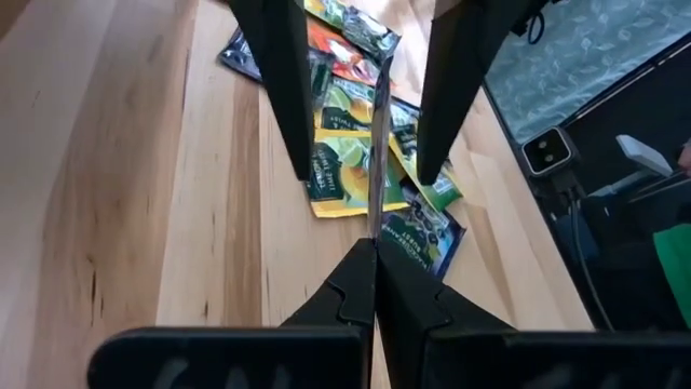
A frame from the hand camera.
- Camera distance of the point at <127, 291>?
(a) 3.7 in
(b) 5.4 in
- b
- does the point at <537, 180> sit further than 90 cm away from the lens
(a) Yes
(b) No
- b
